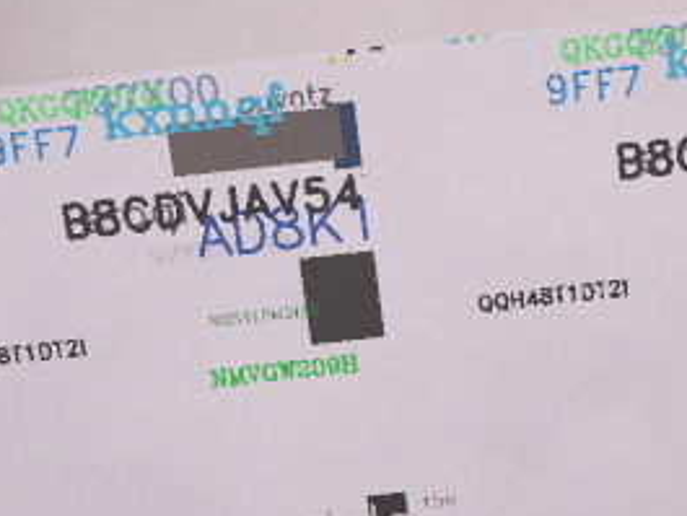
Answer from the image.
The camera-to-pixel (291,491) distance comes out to 21.0 centimetres.
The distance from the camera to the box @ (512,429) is 20.5 centimetres.
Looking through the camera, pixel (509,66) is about 19.9 centimetres away.
